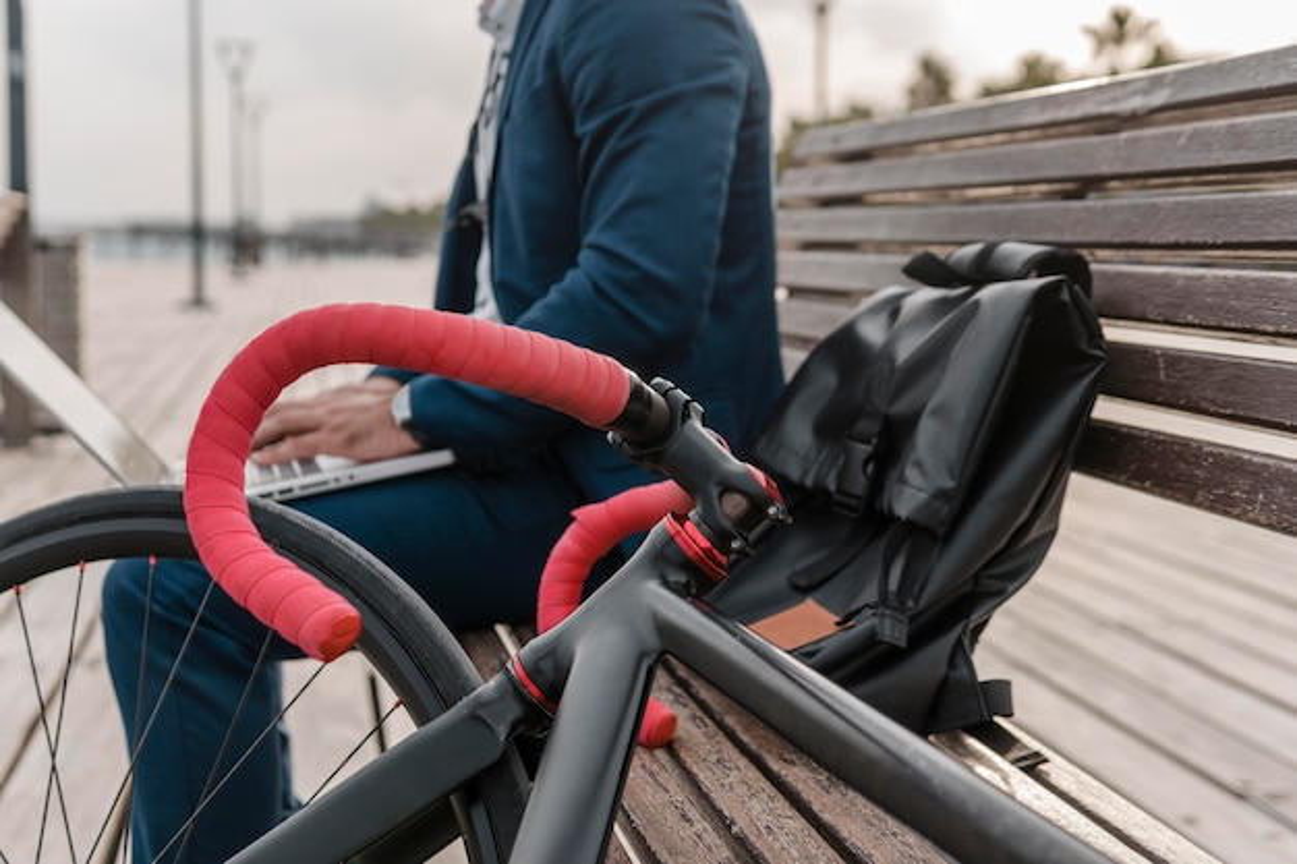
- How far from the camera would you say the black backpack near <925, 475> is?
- That's 1.68 m.
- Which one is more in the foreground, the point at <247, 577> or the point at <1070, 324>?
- Looks like the point at <247, 577>.
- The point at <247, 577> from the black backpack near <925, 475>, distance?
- I get 0.67 m.
